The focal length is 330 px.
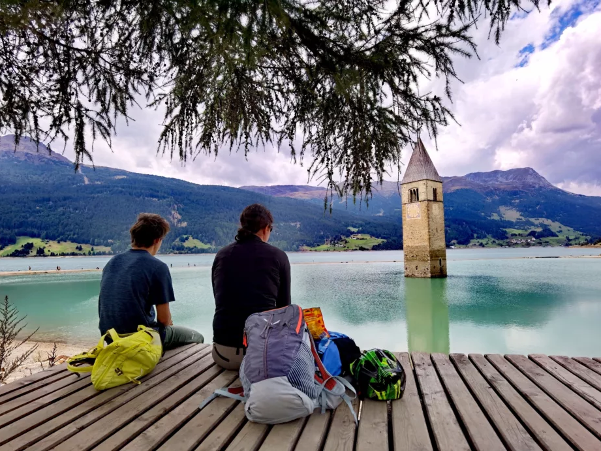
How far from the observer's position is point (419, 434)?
1619 mm

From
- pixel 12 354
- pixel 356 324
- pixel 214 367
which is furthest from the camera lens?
pixel 356 324

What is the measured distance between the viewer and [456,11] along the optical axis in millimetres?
1981

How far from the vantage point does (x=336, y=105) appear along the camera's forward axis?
9.29 feet

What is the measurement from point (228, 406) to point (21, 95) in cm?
261

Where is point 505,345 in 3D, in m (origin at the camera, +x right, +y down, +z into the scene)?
(6.32, 3.70, 10.27)

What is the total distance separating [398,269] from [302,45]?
42270 millimetres

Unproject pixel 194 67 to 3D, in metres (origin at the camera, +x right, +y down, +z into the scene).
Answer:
(-0.77, -1.15, 2.44)

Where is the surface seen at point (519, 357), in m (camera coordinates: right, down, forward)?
(1.83, 1.11, 2.79)

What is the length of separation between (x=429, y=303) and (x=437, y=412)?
1792 centimetres

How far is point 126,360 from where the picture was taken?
91.5 inches

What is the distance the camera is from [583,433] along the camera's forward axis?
5.29ft

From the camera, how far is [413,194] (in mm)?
31134

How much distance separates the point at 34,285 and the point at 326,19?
36833mm

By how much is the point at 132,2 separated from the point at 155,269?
6.02ft

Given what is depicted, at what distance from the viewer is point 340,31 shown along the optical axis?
2.40 meters

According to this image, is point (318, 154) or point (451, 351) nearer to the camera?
point (318, 154)

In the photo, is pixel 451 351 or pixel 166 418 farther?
pixel 451 351

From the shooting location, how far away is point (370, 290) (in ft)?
77.2

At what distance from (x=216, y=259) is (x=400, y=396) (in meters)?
1.53

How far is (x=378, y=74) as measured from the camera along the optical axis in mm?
2580

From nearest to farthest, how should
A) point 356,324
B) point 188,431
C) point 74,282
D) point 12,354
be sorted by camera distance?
1. point 188,431
2. point 12,354
3. point 356,324
4. point 74,282

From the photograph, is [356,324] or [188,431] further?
[356,324]
